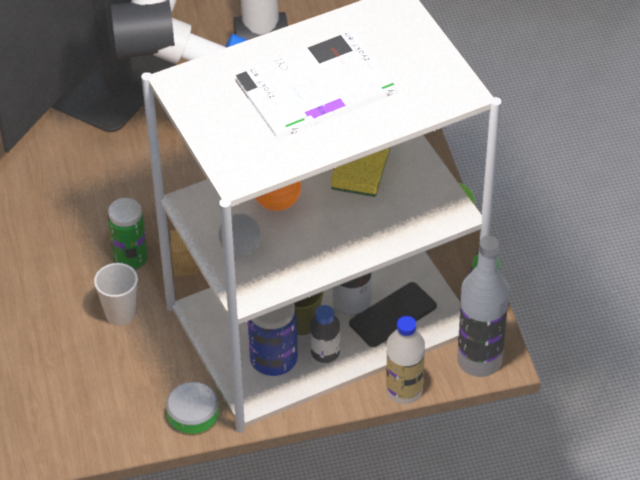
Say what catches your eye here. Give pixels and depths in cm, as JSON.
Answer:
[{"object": "can", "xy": [192, 408], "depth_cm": 331.6}, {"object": "cup", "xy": [117, 292], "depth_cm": 348.1}]

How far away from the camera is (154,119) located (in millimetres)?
3130

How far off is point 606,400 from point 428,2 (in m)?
1.240

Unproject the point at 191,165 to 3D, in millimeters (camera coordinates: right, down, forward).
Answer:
(-232, -135, 3704)

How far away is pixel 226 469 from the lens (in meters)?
4.144

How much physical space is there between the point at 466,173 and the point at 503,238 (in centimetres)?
20.7

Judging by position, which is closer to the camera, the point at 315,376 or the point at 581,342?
the point at 315,376

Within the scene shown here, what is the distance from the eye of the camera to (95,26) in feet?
12.109

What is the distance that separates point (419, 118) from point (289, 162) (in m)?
0.208

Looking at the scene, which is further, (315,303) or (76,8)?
(76,8)

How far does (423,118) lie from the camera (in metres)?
3.004

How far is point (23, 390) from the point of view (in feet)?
11.108

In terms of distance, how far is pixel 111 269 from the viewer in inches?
135.54

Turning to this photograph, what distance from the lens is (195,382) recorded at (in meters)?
3.350

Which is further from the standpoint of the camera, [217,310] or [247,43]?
[217,310]

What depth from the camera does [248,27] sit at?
3.707 meters

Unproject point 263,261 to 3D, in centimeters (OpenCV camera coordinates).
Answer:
(-8.8, 3.3, 318.7)

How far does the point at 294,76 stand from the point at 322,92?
0.053 metres
